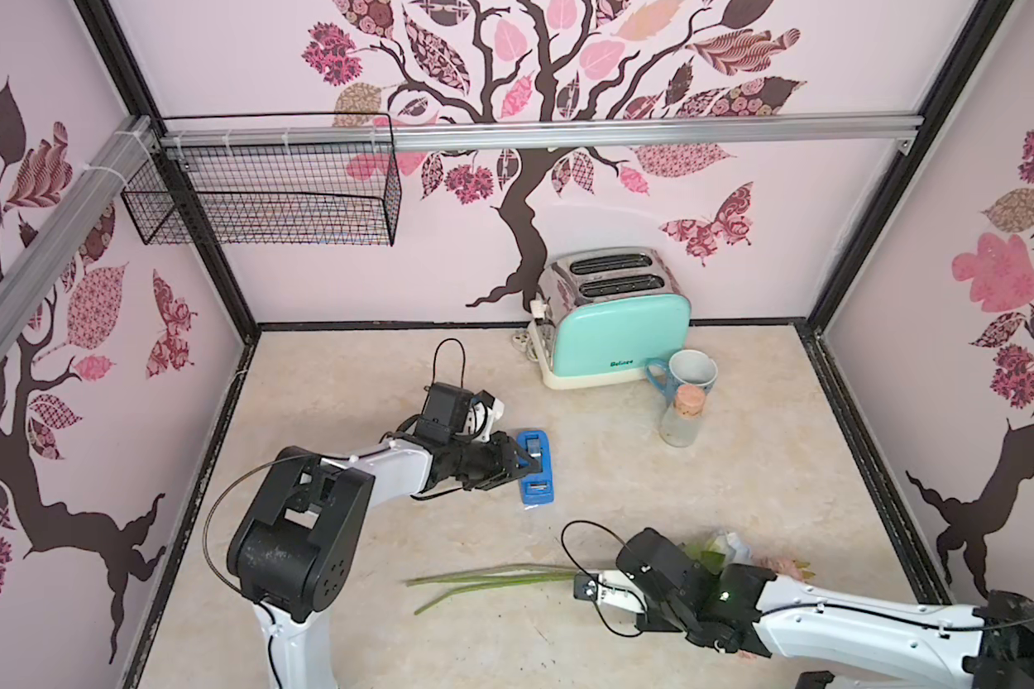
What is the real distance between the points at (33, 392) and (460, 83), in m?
0.70
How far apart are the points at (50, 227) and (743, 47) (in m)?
0.95
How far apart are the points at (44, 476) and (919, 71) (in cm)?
133.0
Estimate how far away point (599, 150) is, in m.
1.00
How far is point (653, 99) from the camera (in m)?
0.93
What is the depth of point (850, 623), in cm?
52.3
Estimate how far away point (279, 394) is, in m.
1.12
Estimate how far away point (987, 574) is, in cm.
86.2
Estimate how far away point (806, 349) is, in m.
1.21
